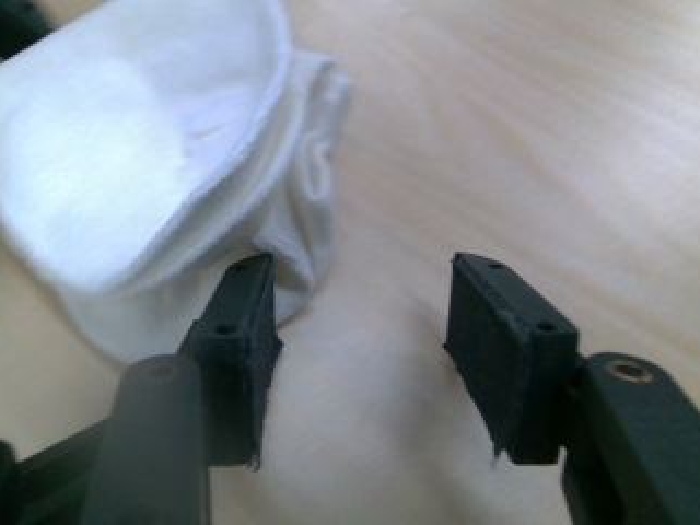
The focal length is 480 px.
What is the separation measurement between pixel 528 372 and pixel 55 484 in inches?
2.47

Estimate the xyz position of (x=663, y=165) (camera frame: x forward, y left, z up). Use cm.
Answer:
(15.0, -9.5, 3.0)

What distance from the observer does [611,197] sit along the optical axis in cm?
14.1

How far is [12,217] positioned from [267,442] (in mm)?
66

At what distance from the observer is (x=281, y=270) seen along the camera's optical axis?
9.7cm

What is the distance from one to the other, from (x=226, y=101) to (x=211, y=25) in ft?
0.068

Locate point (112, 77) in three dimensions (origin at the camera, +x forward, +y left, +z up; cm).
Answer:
(9.6, 4.9, 3.9)

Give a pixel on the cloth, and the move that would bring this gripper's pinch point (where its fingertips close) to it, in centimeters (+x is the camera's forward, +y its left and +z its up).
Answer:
(130,165), offset (-2.5, 4.3, 2.5)

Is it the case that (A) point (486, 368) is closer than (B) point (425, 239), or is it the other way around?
(A) point (486, 368)

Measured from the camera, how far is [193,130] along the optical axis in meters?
0.092

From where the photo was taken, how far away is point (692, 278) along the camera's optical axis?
0.132 metres

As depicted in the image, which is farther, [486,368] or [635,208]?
[635,208]

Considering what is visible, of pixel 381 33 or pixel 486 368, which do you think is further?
pixel 381 33

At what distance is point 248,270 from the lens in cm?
8.8

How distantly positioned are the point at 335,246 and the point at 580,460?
0.074 meters

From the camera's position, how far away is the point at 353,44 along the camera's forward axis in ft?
0.521

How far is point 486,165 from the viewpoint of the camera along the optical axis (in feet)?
0.465

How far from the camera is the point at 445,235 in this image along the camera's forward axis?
5.08 inches
